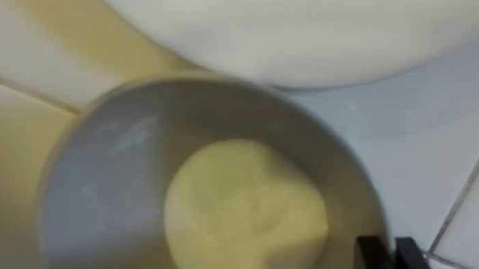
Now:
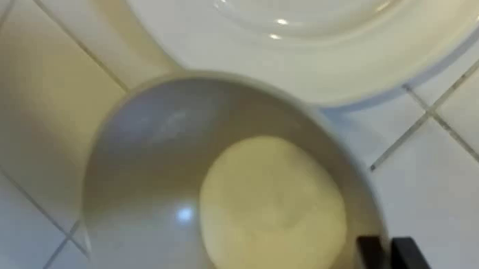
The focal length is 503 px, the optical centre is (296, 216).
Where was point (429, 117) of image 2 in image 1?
out of view
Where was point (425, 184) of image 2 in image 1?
out of view
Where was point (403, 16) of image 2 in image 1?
out of view
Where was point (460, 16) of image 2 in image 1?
out of view
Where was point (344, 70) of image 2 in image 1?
out of view
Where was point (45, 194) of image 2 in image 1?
out of view
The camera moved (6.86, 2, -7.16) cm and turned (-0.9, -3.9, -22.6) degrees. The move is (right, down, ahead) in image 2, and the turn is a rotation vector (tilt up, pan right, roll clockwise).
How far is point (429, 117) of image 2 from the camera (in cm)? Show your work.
Match in image 1: out of view, so can't triangulate
Estimated depth ≈ 25.2 cm
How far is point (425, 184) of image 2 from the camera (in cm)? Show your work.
Match in image 1: out of view, so can't triangulate
Estimated depth ≈ 26.2 cm
